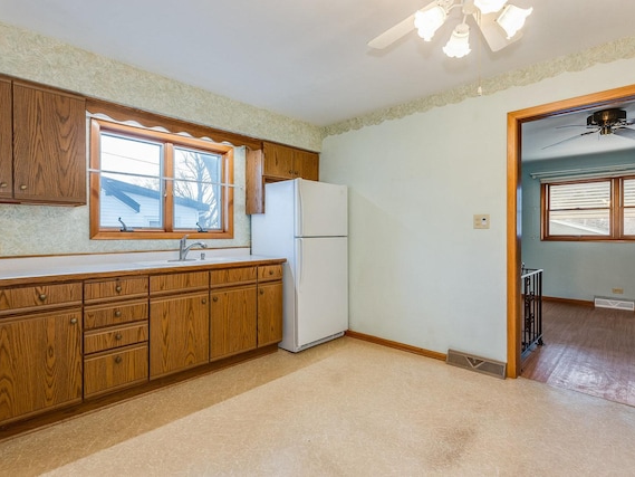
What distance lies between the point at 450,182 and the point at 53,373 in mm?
3151

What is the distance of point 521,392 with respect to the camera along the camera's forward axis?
244 cm

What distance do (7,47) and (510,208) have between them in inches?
138

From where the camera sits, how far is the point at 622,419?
2077 mm

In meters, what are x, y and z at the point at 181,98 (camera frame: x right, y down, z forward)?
(-1.11, -1.14, 2.82)

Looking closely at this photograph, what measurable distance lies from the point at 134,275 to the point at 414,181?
2.47 meters

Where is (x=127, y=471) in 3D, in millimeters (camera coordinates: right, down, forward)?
(-907, 1116, 1649)

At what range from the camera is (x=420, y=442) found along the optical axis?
1869mm

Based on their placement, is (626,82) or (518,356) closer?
(626,82)

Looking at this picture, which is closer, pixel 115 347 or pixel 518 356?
pixel 115 347

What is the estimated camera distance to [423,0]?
181cm

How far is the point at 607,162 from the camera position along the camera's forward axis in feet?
17.0

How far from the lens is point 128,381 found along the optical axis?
90.7 inches

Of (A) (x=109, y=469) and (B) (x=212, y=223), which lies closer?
(A) (x=109, y=469)

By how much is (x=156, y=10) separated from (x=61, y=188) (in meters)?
1.26

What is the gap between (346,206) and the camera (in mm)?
3708

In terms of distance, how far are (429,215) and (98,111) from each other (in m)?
2.77

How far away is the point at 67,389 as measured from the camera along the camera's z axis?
2.06m

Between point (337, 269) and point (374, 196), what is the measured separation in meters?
0.86

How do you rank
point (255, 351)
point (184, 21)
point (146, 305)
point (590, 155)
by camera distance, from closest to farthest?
point (184, 21), point (146, 305), point (255, 351), point (590, 155)

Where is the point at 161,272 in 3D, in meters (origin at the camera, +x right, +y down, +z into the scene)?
(-1.11, 0.24, 2.45)

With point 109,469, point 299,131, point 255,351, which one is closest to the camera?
point 109,469

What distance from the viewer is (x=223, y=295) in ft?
9.27
